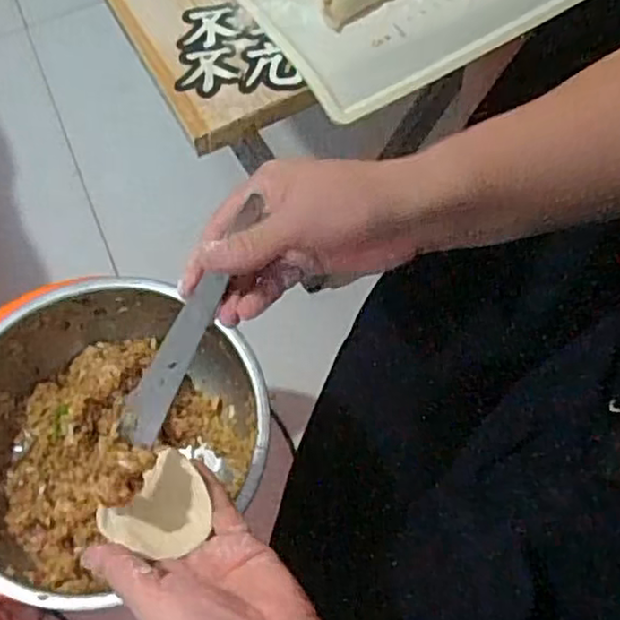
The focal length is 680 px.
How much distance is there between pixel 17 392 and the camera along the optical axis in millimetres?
518

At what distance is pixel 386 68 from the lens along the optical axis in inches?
15.89

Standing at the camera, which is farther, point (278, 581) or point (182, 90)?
point (182, 90)

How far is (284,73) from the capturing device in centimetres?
39.4

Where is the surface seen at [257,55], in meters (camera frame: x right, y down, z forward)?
(-0.031, -0.146, 0.399)

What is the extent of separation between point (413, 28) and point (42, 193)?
816 mm

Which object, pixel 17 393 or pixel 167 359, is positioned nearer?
pixel 167 359

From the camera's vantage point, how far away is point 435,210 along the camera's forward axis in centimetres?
35.4

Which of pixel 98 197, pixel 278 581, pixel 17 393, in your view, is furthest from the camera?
pixel 98 197

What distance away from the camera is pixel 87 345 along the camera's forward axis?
0.538 meters

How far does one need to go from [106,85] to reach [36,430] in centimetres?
69.8

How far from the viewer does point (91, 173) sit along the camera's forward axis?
102.9 cm

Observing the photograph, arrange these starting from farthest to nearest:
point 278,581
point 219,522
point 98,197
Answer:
1. point 98,197
2. point 219,522
3. point 278,581

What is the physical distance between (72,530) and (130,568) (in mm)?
172

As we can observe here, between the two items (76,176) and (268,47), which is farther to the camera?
(76,176)

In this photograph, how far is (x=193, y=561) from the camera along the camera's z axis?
356mm

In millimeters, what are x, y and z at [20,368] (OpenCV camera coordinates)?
(-225, 46, 514)

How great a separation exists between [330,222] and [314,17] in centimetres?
13.8

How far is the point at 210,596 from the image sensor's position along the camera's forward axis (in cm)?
31.1

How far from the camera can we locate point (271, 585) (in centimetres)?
32.9

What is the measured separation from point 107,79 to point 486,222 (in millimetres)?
851

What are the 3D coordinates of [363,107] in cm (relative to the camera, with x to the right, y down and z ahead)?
(2.9, -11.1, 38.5)

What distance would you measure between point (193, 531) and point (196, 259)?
0.491 ft
